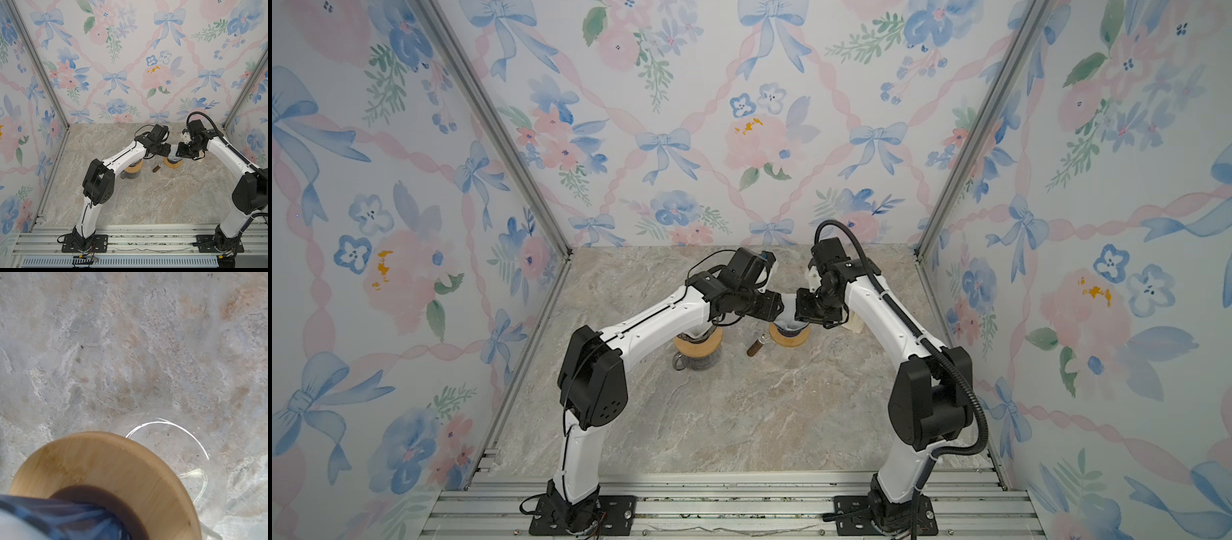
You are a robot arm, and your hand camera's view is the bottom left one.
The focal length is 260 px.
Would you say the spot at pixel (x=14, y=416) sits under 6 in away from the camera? nope
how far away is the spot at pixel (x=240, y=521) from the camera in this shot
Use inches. 8.2 in
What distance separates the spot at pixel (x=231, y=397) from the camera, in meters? 0.205 m
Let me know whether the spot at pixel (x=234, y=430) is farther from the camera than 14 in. nope
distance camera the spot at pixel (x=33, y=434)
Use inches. 10.8 in
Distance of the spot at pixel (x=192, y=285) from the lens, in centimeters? 20.9 cm
